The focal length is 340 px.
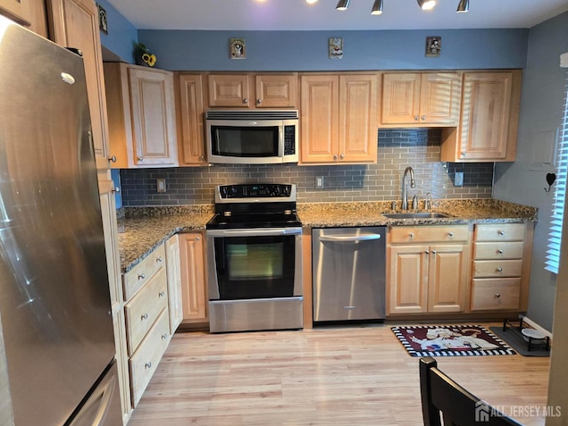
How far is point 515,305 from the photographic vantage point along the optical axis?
2.99m

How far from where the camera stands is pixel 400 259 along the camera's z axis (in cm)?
291

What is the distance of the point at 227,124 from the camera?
2.87 metres

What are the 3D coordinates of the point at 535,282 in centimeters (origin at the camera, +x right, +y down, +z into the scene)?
(215, 59, 289)

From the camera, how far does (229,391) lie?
2176 millimetres

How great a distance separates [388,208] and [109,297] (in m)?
2.71

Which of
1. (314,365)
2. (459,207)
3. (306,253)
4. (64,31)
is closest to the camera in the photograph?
(64,31)

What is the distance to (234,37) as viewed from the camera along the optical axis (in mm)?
2859

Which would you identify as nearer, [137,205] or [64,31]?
[64,31]

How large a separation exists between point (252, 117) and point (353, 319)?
1953 mm

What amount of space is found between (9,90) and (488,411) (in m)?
1.24

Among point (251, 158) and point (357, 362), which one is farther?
point (251, 158)

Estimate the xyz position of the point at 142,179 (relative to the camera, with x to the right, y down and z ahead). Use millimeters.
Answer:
(-1350, -324, 3229)

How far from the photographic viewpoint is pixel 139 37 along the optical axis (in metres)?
2.81

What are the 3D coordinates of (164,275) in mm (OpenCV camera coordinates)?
(-852, 446, 2417)

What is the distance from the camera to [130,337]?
1.75m

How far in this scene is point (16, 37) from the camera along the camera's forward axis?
0.83m

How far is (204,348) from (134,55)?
243 centimetres

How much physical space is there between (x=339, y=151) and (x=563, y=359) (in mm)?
2400

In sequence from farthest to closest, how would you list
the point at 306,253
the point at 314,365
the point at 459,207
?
the point at 459,207 → the point at 306,253 → the point at 314,365

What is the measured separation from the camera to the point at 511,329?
113 inches

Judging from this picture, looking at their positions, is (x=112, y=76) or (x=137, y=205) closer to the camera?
(x=112, y=76)

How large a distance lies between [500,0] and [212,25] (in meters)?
2.14
